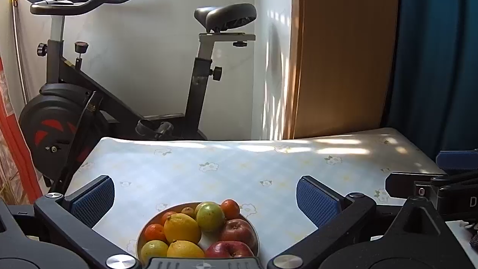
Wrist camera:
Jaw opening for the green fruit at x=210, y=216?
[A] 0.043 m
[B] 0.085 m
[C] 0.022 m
[A]
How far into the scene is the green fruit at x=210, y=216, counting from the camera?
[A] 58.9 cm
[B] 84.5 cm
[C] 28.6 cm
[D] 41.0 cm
[D]
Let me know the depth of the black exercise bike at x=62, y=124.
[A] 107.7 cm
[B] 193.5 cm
[A]
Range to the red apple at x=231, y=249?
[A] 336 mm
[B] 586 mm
[A]
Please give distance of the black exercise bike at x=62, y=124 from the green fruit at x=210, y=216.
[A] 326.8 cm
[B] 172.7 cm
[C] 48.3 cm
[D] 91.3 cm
[D]
